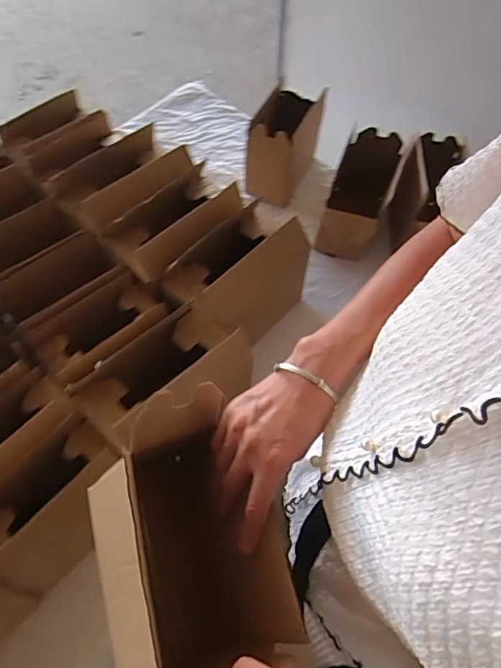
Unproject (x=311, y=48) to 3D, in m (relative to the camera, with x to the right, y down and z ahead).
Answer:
(0.161, -0.756, 1.298)

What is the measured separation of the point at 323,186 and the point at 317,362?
0.77m

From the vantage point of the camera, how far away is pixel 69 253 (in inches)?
31.97

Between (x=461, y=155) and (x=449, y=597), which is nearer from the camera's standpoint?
(x=449, y=597)

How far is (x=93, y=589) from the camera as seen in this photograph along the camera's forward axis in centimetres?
78.9

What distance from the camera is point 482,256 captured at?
0.986 feet

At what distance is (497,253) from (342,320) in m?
0.19

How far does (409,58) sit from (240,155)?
57.5cm

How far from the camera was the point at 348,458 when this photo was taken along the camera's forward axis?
1.244ft

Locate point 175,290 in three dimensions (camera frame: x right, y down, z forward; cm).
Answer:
(-12.3, -7.1, 80.4)

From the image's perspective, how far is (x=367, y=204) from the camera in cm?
106.8

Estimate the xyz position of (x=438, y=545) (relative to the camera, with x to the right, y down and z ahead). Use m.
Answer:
(0.102, 0.115, 0.266)

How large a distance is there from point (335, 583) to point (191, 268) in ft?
1.71

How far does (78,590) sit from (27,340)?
0.40 meters

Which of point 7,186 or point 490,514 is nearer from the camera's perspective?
point 490,514

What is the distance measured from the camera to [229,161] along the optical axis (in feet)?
3.85

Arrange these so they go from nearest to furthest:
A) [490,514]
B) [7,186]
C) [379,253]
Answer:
[490,514], [7,186], [379,253]

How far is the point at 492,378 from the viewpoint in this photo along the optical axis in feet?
0.82

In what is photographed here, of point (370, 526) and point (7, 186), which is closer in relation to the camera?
point (370, 526)

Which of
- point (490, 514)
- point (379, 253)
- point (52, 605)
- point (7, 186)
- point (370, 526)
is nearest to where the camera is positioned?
point (490, 514)

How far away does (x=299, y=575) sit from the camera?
0.49 m

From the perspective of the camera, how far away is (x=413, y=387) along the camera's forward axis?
0.32 meters

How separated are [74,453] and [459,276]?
21.89 inches
